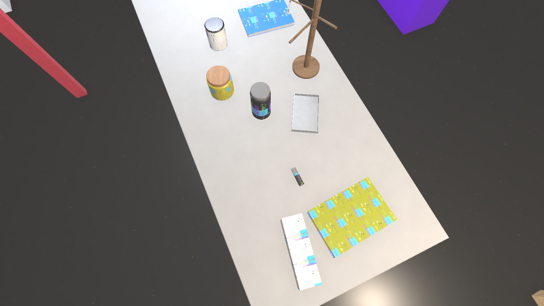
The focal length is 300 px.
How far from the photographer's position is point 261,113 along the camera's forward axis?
1.06 metres

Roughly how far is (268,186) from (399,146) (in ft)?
3.48

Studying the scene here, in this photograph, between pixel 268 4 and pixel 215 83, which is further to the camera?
pixel 268 4

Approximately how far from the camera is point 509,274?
4.984ft

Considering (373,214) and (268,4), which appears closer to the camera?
(373,214)

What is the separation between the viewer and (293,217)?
0.92m

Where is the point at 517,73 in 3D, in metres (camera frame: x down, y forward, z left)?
(-0.508, 1.933, -1.576)

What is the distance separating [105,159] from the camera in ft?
5.62

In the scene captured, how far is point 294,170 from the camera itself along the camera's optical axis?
3.365 ft

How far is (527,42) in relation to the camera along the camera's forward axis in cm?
202.0

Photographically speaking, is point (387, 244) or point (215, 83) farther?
point (215, 83)

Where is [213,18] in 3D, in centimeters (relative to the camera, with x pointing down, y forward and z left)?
(-50.6, 113.3, 22.0)

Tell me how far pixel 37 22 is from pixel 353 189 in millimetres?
2361

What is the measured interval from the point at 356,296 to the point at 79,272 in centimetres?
137.7

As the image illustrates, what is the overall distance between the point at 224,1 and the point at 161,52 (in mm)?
359

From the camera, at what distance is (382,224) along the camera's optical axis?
3.137ft

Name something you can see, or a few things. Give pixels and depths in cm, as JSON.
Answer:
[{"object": "book", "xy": [265, 17], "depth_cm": 125.5}, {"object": "jar", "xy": [220, 82], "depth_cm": 104.1}, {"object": "box", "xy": [300, 252], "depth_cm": 88.5}]

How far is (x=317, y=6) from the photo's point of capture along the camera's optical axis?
0.89m
